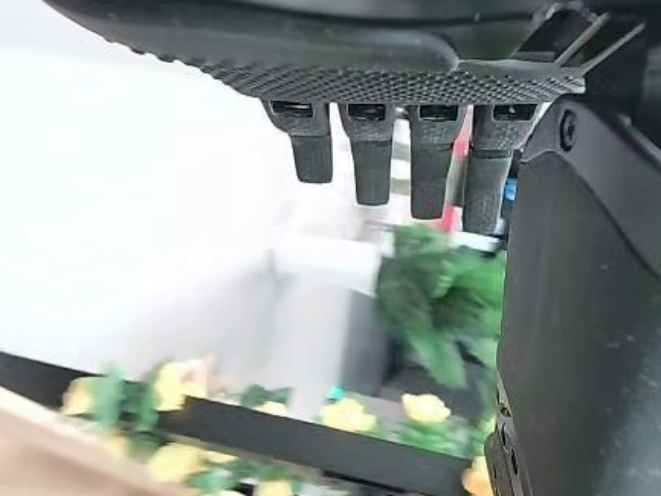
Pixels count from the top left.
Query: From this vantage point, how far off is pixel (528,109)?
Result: 0.117 m
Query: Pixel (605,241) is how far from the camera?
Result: 0.056 m
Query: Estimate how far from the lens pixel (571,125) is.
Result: 0.064 m
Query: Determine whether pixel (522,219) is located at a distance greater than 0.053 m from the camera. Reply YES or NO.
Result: YES
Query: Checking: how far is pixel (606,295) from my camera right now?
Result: 0.056 m
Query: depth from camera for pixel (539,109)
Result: 0.118 m
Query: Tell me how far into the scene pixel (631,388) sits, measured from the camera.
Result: 0.056 m
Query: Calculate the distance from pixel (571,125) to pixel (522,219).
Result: 0.024 m
